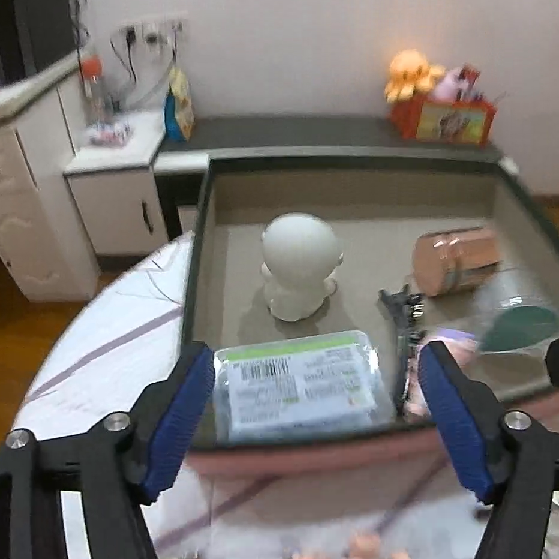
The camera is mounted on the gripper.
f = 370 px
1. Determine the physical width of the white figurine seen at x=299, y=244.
1.7 inches
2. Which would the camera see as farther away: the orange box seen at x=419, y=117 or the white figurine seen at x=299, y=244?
The orange box
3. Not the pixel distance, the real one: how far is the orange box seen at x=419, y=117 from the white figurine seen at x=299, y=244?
40.6 inches
